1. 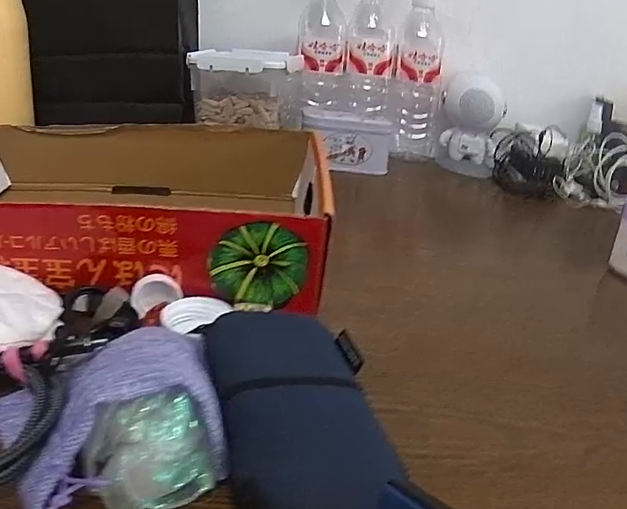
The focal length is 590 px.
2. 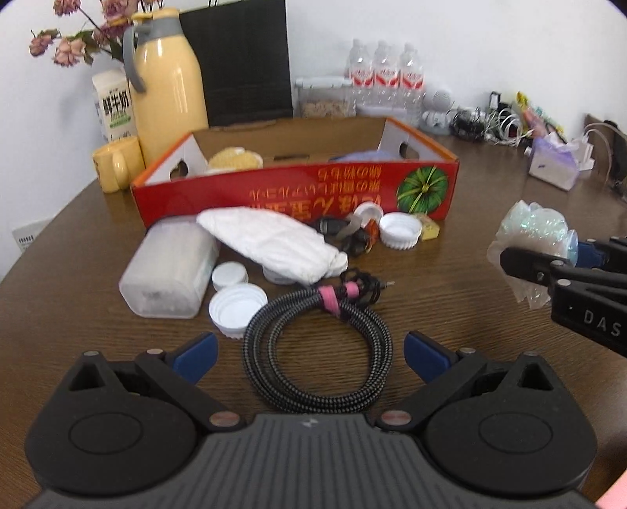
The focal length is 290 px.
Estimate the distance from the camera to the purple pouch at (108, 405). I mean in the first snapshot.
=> Depth: 0.200 metres.
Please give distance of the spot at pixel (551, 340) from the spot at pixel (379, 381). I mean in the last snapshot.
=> My estimate is 0.153 metres.
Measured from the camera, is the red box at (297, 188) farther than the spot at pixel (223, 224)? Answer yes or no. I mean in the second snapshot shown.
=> Yes.
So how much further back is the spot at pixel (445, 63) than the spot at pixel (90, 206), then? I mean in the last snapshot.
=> About 0.183 metres further away.
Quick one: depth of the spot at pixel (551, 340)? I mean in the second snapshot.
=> 0.167 metres or so.
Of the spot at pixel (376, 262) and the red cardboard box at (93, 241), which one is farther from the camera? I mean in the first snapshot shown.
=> I'd go with the spot at pixel (376, 262).
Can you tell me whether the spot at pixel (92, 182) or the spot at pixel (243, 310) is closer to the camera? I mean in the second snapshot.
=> The spot at pixel (243, 310).
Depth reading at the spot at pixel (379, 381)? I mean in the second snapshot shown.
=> Roughly 0.150 metres.
